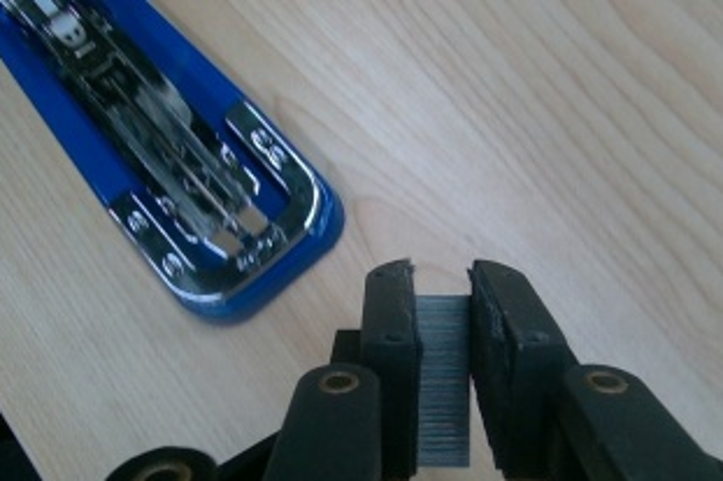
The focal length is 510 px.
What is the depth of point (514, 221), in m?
0.161
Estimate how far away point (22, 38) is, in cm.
16.5
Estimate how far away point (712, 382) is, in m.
0.149
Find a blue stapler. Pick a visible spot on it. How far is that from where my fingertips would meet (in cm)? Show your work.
Where the fingertips would meet: pixel (441, 308), depth ≈ 11.2 cm
Blue stapler: pixel (215, 196), depth ≈ 15.0 cm
Forward = object depth − fingertip depth = 15.0 − 11.2 = 3.8 cm
Right of the fingertips ≈ -6.4 cm
Down from the fingertips ≈ -3.1 cm
Distance = √(forward² + right² + down²) = √(3.8² + (-6.4)² + (-3.1)²) = 8.1 cm
